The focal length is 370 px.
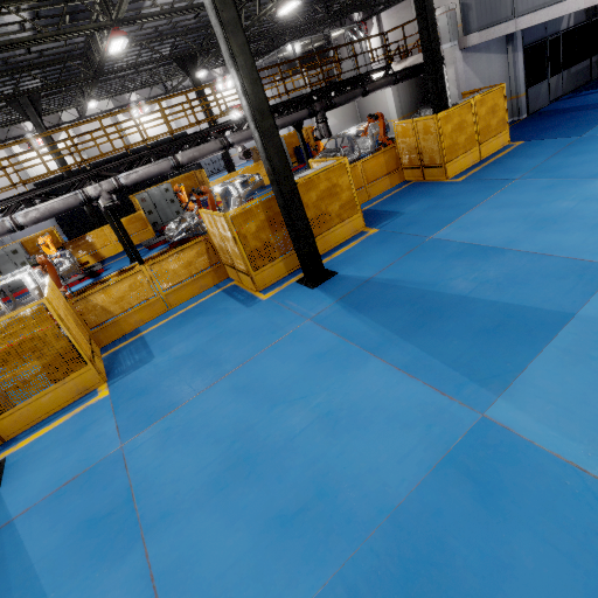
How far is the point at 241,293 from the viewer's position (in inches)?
404

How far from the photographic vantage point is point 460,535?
373 centimetres

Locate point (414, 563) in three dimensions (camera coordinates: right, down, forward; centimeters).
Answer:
(109, 247, 368)

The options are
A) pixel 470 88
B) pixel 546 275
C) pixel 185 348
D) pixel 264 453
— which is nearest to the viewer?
pixel 264 453

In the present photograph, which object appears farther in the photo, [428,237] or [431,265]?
[428,237]

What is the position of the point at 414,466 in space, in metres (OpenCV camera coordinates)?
(1.35, 1.93, 4.47)

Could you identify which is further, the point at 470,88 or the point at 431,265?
the point at 470,88

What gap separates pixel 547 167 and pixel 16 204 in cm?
1594

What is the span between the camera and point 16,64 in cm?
1635

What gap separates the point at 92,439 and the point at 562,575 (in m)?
6.95

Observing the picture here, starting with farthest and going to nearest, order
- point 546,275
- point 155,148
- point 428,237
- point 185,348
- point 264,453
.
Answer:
1. point 155,148
2. point 428,237
3. point 185,348
4. point 546,275
5. point 264,453

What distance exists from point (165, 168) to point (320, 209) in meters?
5.90

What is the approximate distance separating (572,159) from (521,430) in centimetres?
1021

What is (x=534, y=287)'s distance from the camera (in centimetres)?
637

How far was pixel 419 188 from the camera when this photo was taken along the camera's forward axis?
12.9 meters

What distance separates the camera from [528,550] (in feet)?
11.3

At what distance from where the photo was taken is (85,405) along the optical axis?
8035mm

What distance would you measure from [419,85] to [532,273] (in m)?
21.2

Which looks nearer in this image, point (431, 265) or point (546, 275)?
point (546, 275)

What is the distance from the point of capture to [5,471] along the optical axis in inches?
279

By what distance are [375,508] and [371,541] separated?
0.33 meters

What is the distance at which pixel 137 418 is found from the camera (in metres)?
7.07

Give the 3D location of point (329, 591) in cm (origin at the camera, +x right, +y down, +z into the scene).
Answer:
(30, 274, 375)
